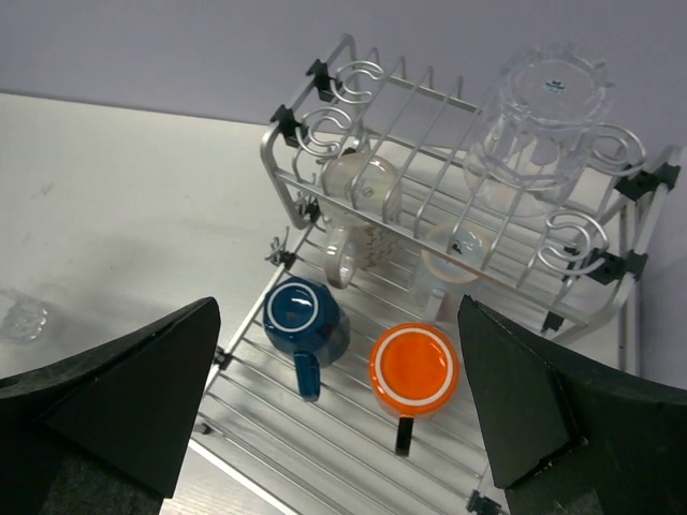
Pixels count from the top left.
Operator: In a mirrored copy of this image, which would be further right, the orange mug at (413,369) or the blue mug at (306,324)?
Robot: the blue mug
Operator: In top-left-origin pixel coordinates, would checking whether the y of the white mug at (359,244) exceeds the y of the blue mug at (306,324) return true?
Robot: no
Operator: Counting sideways only, which of the blue mug at (306,324) or the orange mug at (413,369) sits farther from the left side of the frame?
Robot: the orange mug
